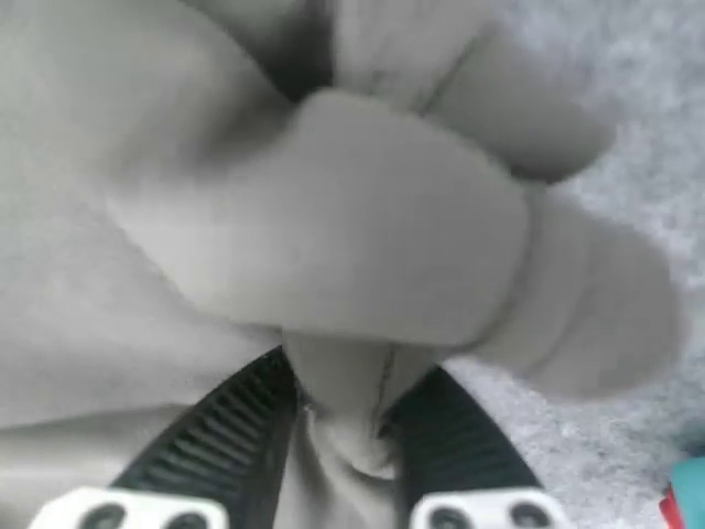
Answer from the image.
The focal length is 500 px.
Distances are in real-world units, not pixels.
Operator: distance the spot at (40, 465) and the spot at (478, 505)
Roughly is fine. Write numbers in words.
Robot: Fifteen centimetres.
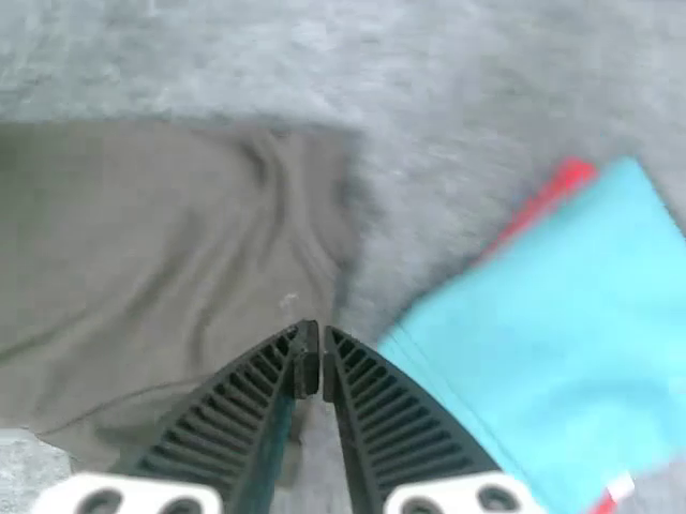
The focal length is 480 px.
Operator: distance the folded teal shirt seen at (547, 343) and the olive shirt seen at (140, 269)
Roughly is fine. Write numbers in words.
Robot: Twenty-one centimetres.
